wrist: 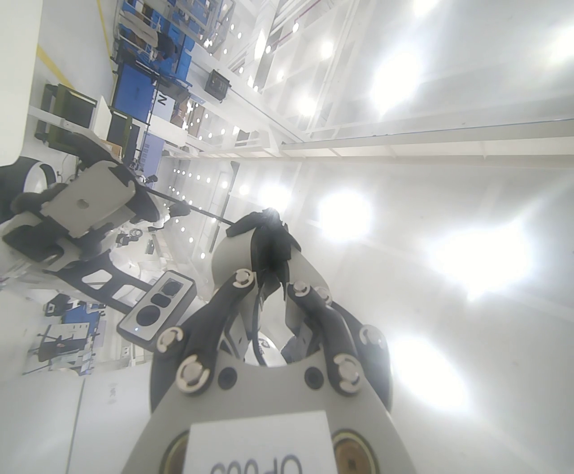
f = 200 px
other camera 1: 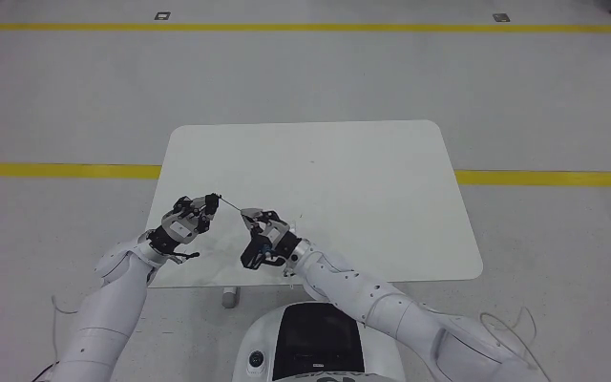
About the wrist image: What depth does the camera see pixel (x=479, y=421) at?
1.53 meters.

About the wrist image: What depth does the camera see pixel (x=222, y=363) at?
Estimated at 0.07 meters.

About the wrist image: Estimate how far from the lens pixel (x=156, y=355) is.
The camera is 0.07 meters from pixel (x=156, y=355).

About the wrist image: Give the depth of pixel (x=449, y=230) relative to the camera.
The camera is 1.93 meters from pixel (x=449, y=230).

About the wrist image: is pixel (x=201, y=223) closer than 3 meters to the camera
no

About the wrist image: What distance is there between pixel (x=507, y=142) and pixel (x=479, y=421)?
roughly 2.07 meters

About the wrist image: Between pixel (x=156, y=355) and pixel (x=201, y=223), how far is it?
Best guess: 6.75 meters.

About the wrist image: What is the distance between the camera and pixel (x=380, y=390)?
About 0.06 meters.

